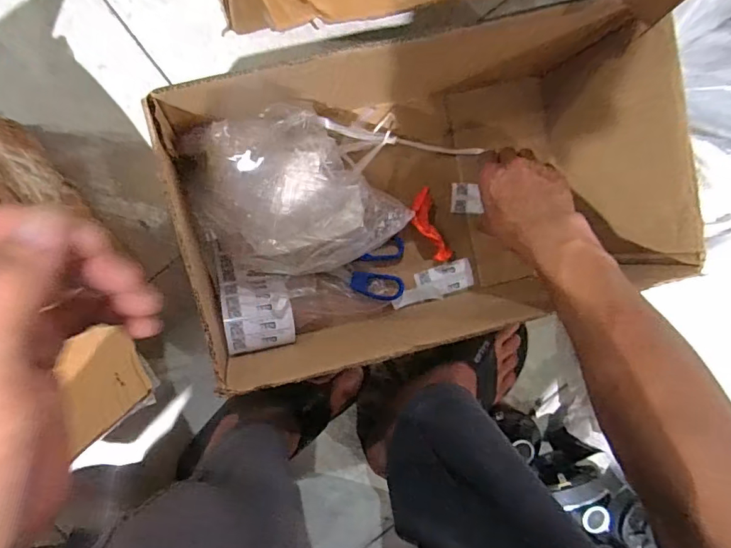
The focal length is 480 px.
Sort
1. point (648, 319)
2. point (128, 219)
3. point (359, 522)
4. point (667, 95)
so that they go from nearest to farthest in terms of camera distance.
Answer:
point (648, 319)
point (667, 95)
point (128, 219)
point (359, 522)

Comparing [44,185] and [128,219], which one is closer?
[44,185]

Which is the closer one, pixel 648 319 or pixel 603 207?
pixel 648 319

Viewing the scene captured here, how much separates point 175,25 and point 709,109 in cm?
52.9

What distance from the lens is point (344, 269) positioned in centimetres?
53.1

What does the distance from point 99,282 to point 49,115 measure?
16.85 inches

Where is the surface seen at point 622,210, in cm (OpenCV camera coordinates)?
(24.2, -5.8, 50.3)

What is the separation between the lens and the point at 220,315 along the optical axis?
444mm

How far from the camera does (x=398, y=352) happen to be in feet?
1.244

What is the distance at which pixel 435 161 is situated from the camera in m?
0.551

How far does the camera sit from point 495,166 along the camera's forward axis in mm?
480

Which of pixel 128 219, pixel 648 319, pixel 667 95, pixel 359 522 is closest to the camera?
pixel 648 319

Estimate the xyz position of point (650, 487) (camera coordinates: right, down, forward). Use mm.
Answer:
(158, 121, 283)

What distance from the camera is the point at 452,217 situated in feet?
1.846

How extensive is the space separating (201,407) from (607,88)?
0.513 meters

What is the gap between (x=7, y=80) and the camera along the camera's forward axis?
1.511 ft

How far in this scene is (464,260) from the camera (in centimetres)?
56.4

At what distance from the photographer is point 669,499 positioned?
0.268 m

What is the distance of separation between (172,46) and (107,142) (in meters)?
0.121

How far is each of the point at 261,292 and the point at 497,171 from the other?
251 mm

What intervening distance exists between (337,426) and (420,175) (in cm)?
29.7

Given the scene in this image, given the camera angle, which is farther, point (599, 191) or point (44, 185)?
point (599, 191)

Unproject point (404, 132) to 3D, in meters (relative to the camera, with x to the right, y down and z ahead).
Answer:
(0.038, -0.150, 0.543)
